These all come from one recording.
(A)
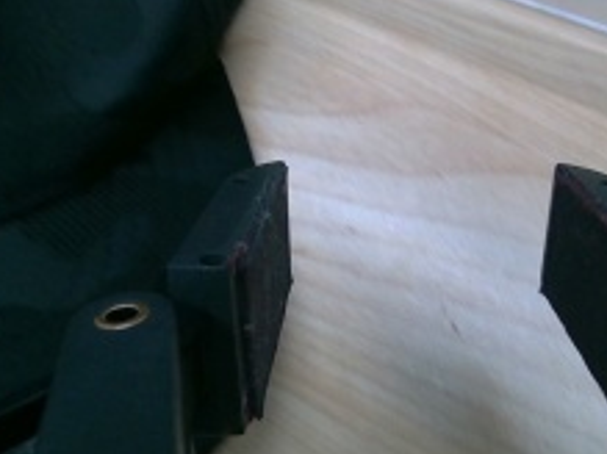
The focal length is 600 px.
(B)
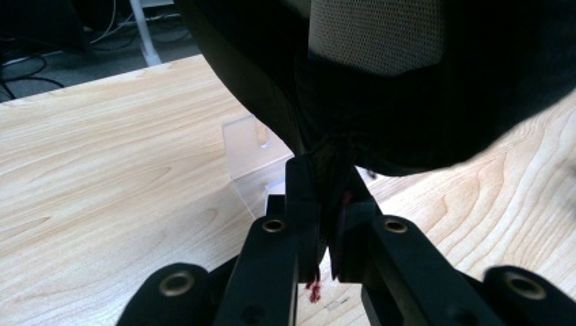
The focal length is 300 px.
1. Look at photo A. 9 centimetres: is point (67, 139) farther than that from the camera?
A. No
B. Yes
B.
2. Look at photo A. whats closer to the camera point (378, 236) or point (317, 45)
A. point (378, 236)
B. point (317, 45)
A.
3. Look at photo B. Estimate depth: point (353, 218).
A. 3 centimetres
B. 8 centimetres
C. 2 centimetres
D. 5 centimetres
B.
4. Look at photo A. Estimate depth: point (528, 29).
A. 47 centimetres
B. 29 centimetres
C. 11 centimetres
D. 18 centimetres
D.
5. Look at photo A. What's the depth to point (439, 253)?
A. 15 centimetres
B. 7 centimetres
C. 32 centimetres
A.
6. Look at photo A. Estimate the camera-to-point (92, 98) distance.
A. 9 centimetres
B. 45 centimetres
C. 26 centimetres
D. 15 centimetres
D.
